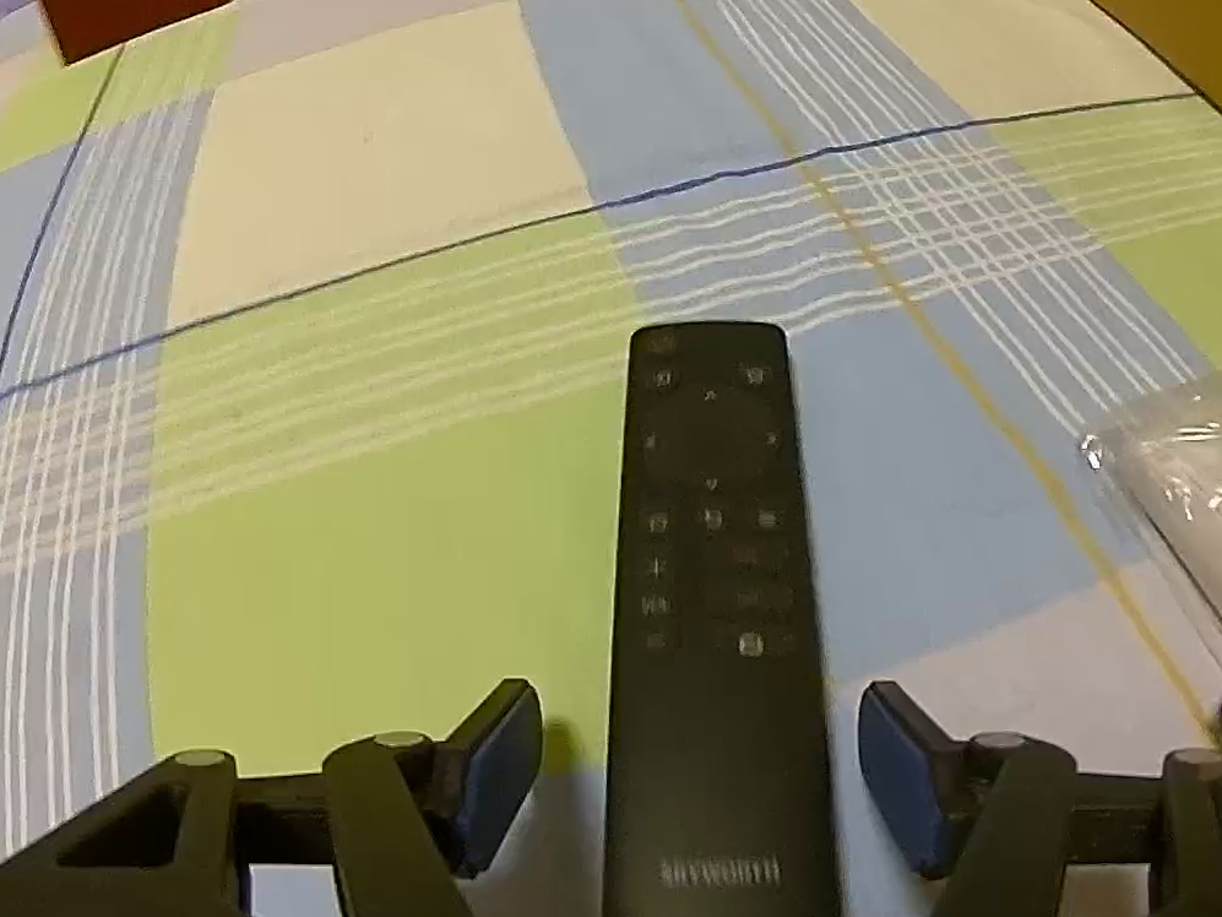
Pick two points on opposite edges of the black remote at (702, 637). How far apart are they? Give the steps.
Actual size ≈ 3.8 cm
Endpoints: (613, 637), (820, 637)
Apparent size = 820 − 613 = 207 px
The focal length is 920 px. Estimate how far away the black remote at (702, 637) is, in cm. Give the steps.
Depth = focal length × actual size / apparent size = 920 × 3.8 / 207 = 16.9 cm
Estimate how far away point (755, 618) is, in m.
0.166
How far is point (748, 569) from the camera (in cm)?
17.3
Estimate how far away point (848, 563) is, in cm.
19.9
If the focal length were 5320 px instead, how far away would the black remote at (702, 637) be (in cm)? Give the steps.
Depth = focal length × actual size / apparent size = 5320 × 3.8 / 207 = 97.7 cm
